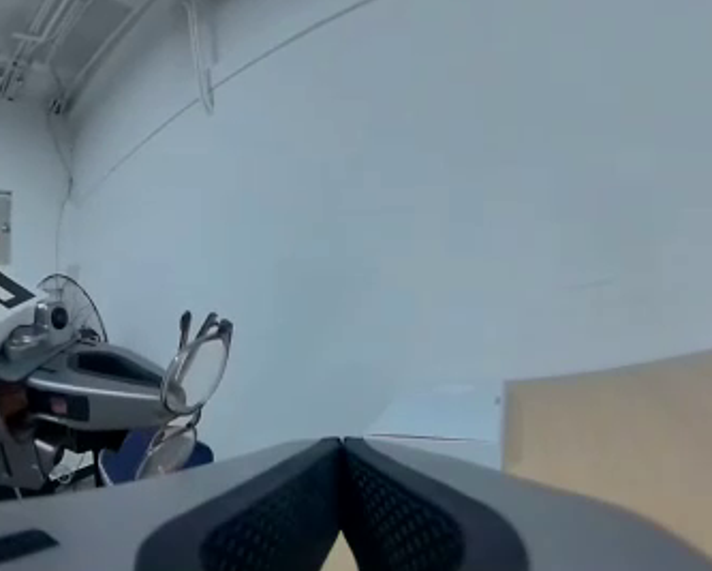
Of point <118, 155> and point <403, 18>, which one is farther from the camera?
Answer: point <118, 155>
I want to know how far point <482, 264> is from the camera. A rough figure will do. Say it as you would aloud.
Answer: eighty-seven centimetres
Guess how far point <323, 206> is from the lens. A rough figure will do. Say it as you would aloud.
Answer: one hundred six centimetres
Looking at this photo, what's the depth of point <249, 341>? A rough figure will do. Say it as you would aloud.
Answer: one hundred twenty-five centimetres
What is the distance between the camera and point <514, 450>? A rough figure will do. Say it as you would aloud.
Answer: fifty-one centimetres
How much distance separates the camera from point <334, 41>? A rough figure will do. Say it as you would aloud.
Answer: one hundred one centimetres
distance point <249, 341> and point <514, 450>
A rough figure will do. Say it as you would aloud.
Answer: one hundred three centimetres
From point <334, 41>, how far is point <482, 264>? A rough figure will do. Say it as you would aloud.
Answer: ninety-four centimetres
